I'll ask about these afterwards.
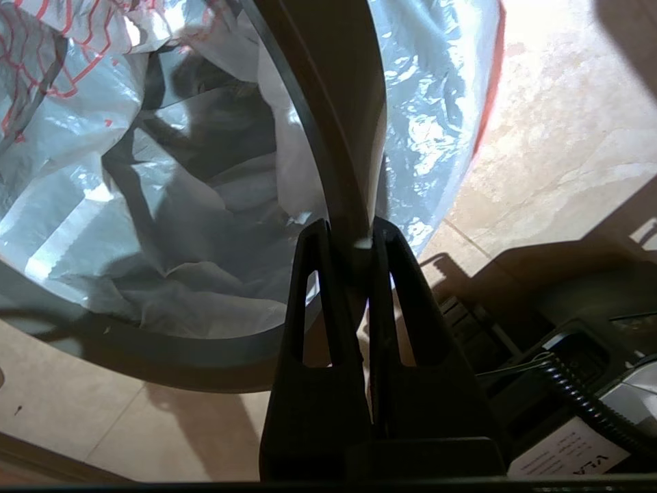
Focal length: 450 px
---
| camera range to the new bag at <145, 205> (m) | 0.273 |
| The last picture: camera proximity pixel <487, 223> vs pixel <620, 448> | pixel <620, 448> |
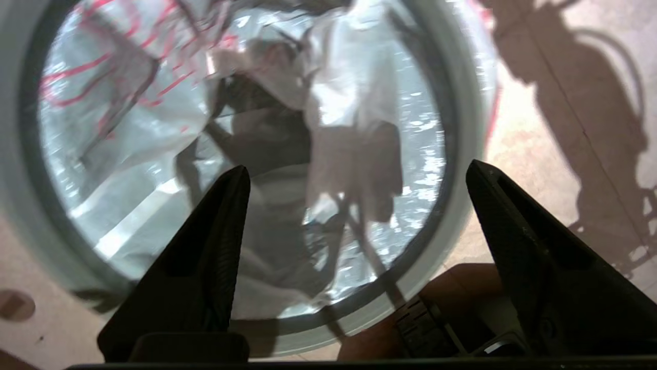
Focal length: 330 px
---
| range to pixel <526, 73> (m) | 0.478 |
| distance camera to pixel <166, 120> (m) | 0.237 |
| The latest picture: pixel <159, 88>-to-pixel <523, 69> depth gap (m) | 0.247 |
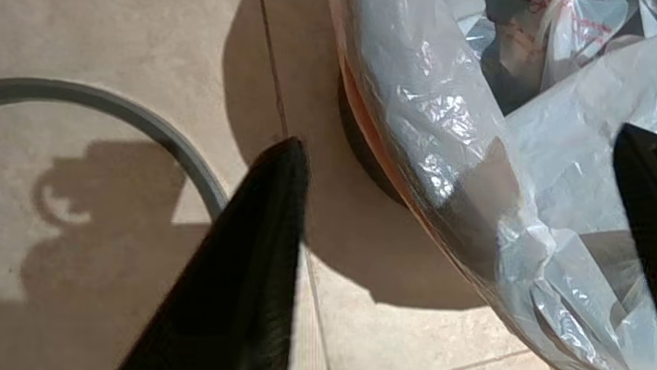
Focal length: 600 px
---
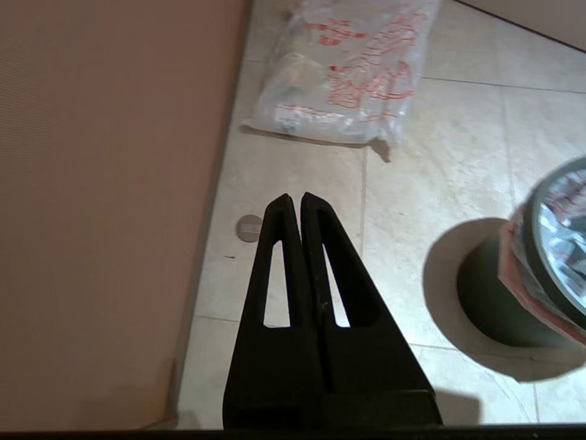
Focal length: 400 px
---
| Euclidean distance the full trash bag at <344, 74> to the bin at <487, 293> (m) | 0.510 |
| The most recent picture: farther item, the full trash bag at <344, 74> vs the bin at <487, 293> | full trash bag |
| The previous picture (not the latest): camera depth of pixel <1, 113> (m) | 0.414 |
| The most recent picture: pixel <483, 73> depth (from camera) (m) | 0.940 |
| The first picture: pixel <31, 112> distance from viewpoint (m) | 0.233 |
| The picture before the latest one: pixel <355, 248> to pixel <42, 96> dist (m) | 0.233 |
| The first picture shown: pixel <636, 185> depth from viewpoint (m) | 0.581 |
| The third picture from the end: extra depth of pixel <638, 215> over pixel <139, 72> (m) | 0.377 |
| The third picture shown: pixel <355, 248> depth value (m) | 0.444 |
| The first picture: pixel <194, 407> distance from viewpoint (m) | 0.628 |
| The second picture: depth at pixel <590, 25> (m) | 0.465 |
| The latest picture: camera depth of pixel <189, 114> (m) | 0.597 |
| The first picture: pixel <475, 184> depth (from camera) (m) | 0.548 |
